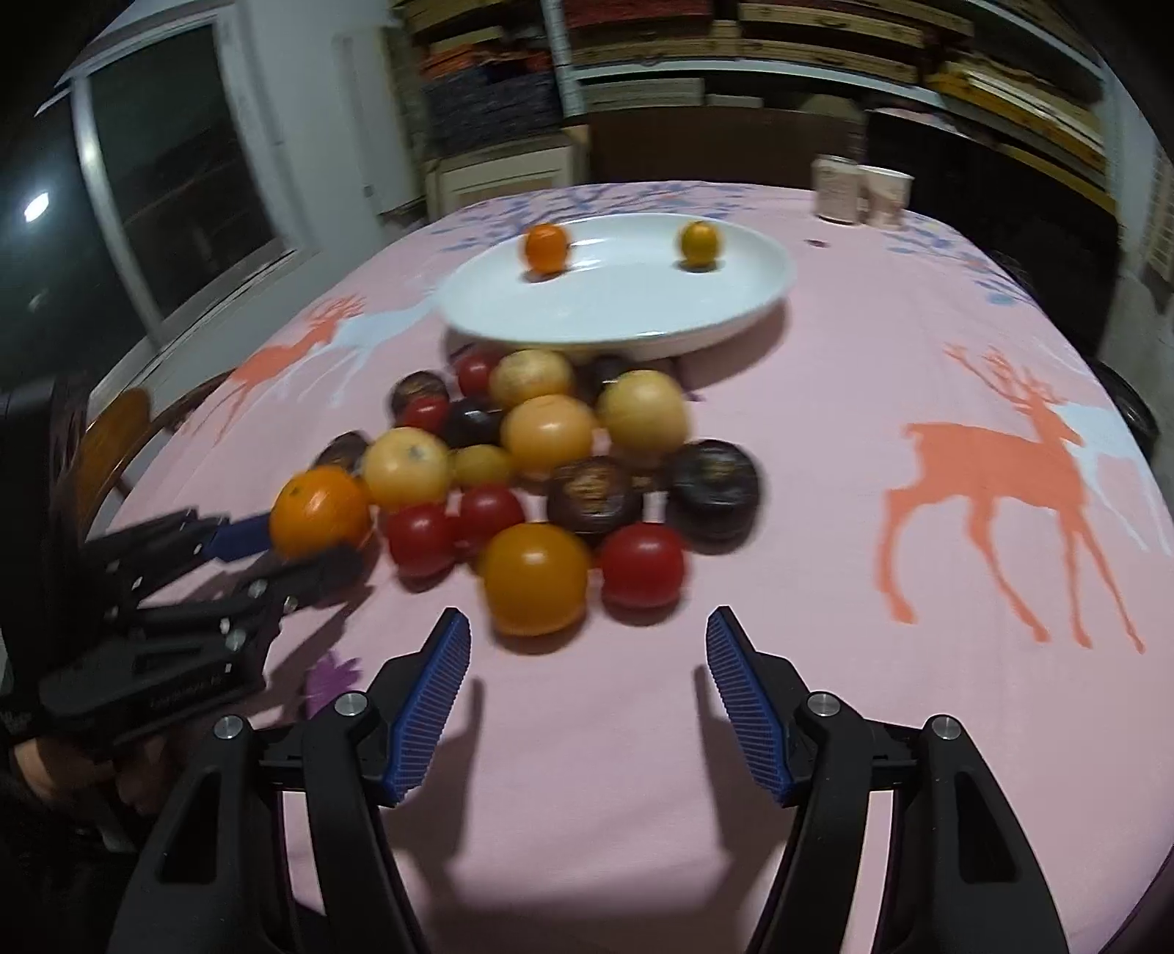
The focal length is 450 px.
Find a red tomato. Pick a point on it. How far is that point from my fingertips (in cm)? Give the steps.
Where the fingertips would meet: at (594, 624), depth ≈ 12.9 cm
Red tomato: at (642, 558), depth ≈ 14.4 cm
Forward = object depth − fingertip depth = 14.4 − 12.9 = 1.5 cm
Right of the fingertips ≈ 1.5 cm
Down from the fingertips ≈ -1.8 cm
Straight-line distance = √(forward² + right² + down²) = √(1.5² + 1.5² + (-1.8)²) = 2.8 cm
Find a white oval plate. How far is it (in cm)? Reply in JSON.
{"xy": [625, 296], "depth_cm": 30.7}
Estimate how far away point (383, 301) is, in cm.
39.6
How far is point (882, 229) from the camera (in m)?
0.423
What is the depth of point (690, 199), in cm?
52.6
